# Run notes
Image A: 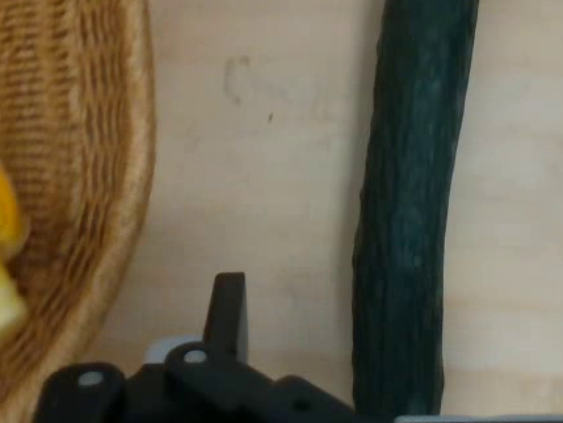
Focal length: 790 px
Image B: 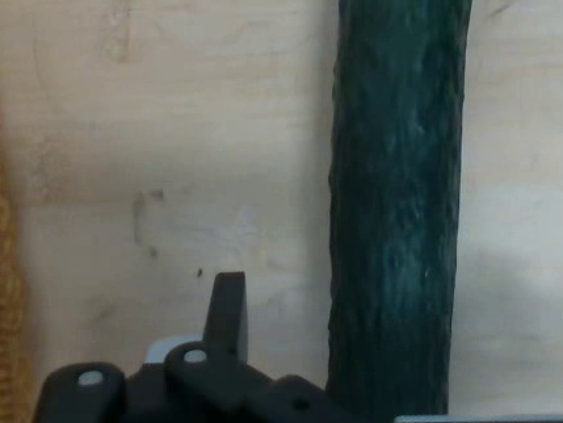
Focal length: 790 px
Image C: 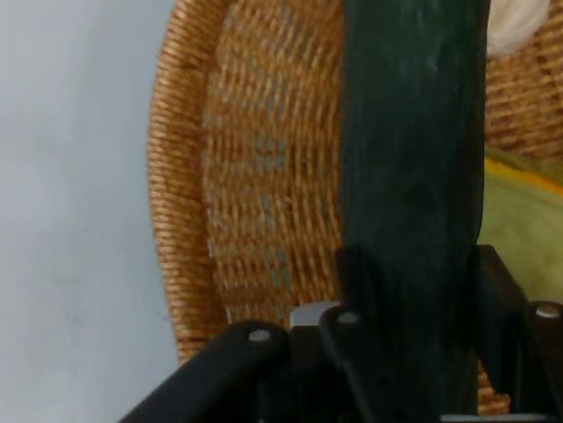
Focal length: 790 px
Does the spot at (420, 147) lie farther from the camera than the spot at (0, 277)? no
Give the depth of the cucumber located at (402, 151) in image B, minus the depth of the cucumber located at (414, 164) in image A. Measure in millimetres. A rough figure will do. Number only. -84
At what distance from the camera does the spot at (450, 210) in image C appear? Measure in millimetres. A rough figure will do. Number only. 181
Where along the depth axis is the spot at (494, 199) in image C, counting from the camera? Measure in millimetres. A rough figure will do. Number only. 241
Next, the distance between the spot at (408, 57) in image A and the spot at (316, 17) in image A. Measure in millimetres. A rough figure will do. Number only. 61
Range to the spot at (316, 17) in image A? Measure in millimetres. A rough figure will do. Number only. 346
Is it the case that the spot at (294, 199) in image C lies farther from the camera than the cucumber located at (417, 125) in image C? yes
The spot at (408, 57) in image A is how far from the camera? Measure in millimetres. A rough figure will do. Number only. 302
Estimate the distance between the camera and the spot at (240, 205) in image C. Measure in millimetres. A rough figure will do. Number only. 293
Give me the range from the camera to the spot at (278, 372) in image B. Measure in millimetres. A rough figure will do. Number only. 246
